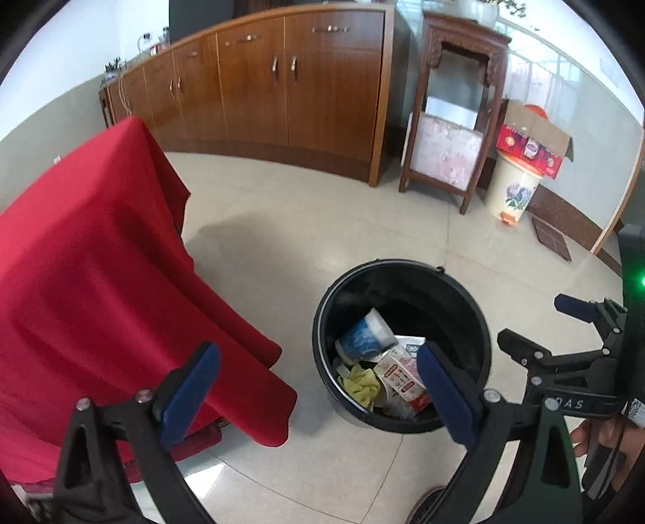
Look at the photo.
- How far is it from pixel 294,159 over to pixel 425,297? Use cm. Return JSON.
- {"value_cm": 92.7}
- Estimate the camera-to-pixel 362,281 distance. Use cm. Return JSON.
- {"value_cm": 36.3}
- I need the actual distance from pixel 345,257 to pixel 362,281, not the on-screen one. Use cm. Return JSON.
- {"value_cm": 34.3}
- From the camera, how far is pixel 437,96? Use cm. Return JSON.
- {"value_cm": 84.3}
